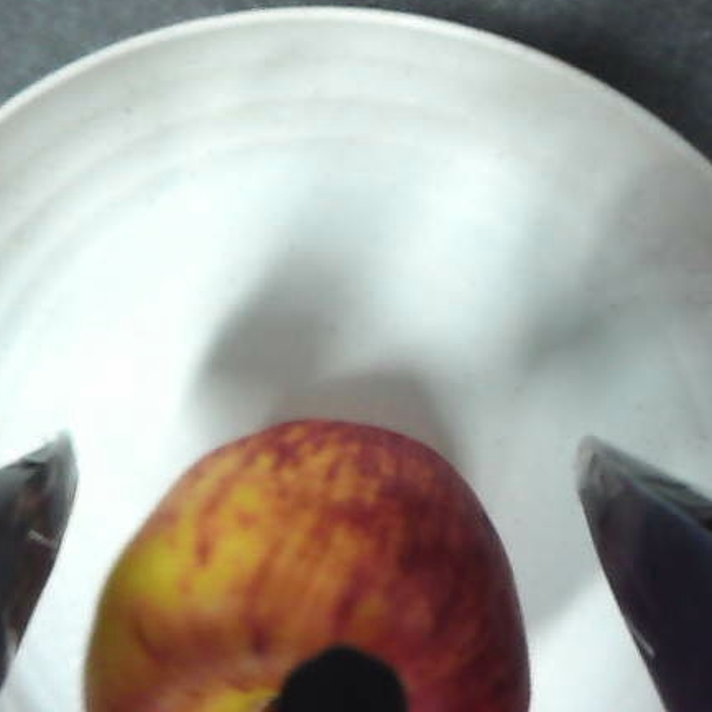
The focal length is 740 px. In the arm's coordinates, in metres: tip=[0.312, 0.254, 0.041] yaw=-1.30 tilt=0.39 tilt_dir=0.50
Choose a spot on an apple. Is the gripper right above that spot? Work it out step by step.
Apple: pixel (314, 573)
Spot straight below the gripper: (329, 458)
Error right in the picture ≈ 0.002 m
Error up in the picture ≈ -0.008 m
Picture right, in the arm's axes = (cos(yaw), sin(yaw)) = (cos(-1.30), sin(-1.30)) = (0.267, -0.964)
Picture up, in the arm's axes = (-sin(yaw), cos(yaw)) = (0.964, 0.267)
Move = error right * picture right + error up * picture up = 0.002 * (0.267, -0.964) + (-0.008) * (0.964, 0.267) = (-0.007, -0.004) m
Target = tip + move = (0.312, 0.254) + (-0.007, -0.004) = (0.305, 0.250) m
Distance to move = sqrt((-0.007)^2 + (-0.004)^2) = 0.008 m
Lined up (within 0.02 m)? 0.008 < 0.02, so yes
